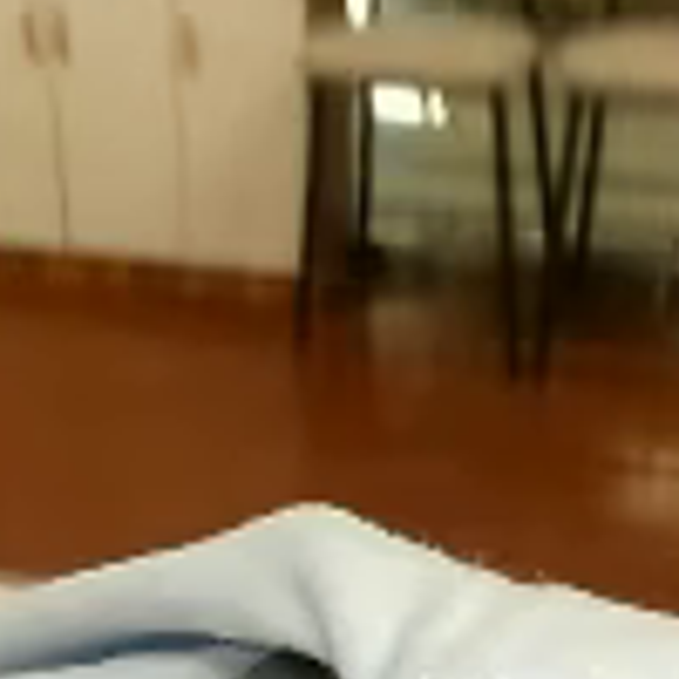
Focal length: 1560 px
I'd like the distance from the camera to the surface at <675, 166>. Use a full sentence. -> In camera coordinates, the surface at <675, 166> has a depth of 3.446 m.
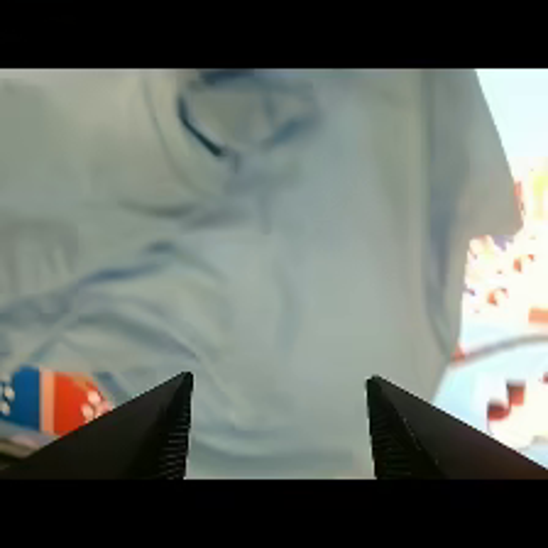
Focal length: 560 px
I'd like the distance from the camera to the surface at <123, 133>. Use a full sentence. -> In camera coordinates, the surface at <123, 133> has a depth of 0.452 m.
